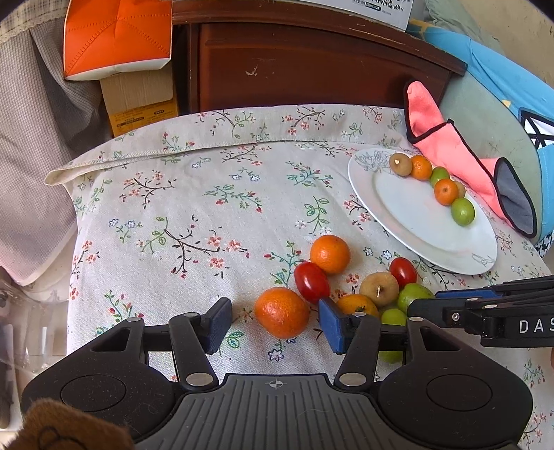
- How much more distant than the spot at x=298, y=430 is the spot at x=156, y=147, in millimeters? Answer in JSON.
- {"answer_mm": 225}
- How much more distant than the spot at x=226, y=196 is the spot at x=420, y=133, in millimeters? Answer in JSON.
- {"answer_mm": 144}
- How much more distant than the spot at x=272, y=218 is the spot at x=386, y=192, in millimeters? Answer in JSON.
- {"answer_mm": 43}
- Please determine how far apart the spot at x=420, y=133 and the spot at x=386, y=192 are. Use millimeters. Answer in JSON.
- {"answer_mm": 206}
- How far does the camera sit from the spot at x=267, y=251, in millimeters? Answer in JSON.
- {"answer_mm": 201}
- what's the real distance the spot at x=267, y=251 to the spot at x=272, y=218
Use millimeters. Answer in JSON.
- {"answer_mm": 35}
